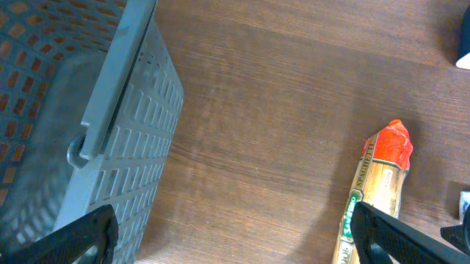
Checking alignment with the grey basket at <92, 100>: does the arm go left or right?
Left!

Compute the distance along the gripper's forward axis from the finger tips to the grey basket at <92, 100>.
Close to 7 centimetres.

